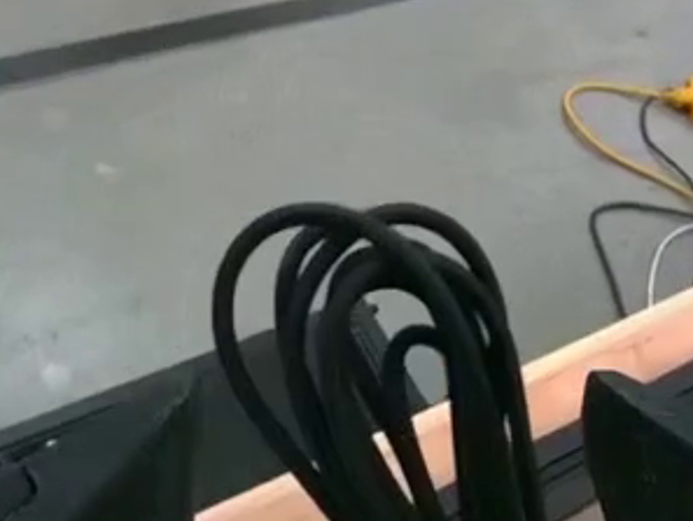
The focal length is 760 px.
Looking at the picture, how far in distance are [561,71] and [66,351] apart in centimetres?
114.4

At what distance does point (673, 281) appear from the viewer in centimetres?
130.2

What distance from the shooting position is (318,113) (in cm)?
142.9

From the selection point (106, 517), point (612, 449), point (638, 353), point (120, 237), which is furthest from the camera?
point (120, 237)

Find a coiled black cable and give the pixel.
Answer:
(381, 381)

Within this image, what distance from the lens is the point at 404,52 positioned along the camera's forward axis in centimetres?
157.1

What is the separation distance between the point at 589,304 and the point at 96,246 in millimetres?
800

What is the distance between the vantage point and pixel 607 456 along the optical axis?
0.098 m

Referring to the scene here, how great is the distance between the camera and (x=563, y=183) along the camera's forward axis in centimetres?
140.7

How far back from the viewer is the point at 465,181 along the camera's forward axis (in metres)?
1.366

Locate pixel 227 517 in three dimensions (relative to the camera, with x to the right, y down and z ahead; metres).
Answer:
(-0.028, 0.061, 0.177)

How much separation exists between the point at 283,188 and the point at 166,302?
0.298 metres

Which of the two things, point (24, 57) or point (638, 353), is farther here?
point (24, 57)

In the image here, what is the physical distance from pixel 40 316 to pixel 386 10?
99.3 cm

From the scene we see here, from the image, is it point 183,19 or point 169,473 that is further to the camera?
point 183,19

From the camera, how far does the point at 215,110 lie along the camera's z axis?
1408 millimetres

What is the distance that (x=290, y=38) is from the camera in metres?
1.554

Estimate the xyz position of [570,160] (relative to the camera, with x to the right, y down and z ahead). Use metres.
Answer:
(0.425, -0.191, 1.452)
